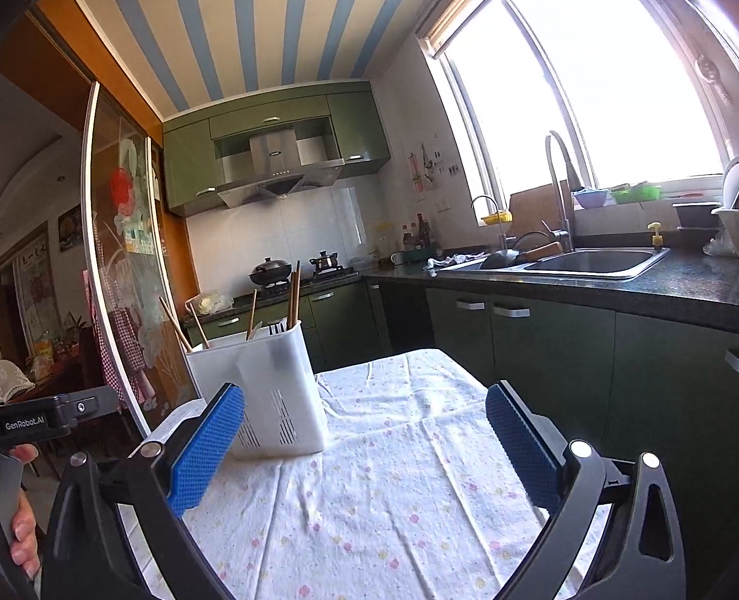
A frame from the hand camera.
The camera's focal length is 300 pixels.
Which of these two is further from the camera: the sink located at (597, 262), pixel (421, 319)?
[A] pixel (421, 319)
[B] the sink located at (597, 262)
A
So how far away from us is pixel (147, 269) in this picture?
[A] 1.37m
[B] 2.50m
A
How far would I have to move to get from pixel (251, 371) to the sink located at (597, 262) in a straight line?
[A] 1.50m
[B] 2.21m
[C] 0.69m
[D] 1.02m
D
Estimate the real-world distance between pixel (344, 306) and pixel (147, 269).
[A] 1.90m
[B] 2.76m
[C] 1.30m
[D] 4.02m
C
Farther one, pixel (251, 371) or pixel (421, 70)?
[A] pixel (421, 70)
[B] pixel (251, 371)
A
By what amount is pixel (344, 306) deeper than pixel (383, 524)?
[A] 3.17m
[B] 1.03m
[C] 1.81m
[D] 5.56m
C
